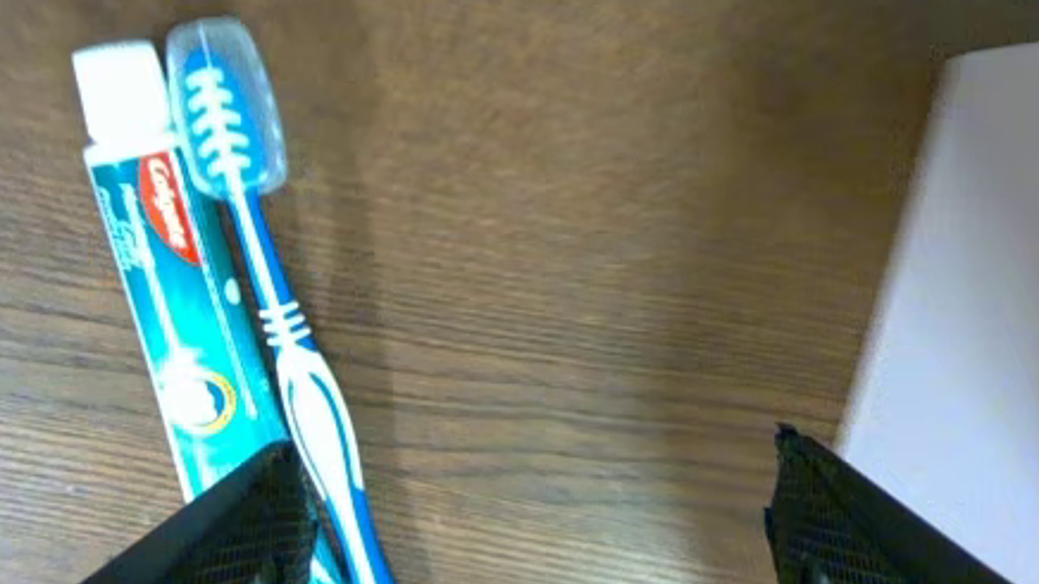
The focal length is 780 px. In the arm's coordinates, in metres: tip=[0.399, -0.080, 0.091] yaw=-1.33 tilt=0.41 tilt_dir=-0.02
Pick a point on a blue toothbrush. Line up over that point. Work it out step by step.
Blue toothbrush: at (220, 84)
Where the gripper would land: (498, 317)
Offset right in the picture ≈ -0.060 m
Offset up in the picture ≈ 0.054 m
Picture right, in the arm's axes = (cos(yaw), sin(yaw)) = (cos(-1.33), sin(-1.33)) = (0.238, -0.971)
Picture up, in the arm's axes = (-sin(yaw), cos(yaw)) = (0.971, 0.238)
Move = offset right × picture right + offset up × picture up = -0.060 × (0.238, -0.971) + 0.054 × (0.971, 0.238) = (0.038, 0.071) m
Goal = tip + move = (0.399, -0.080) + (0.038, 0.071) = (0.437, -0.009) m
Distance to move = √(0.038² + 0.071²) = 0.081 m
Lined up before the move (within 0.02 m)? 0.081 ≥ 0.02, so no
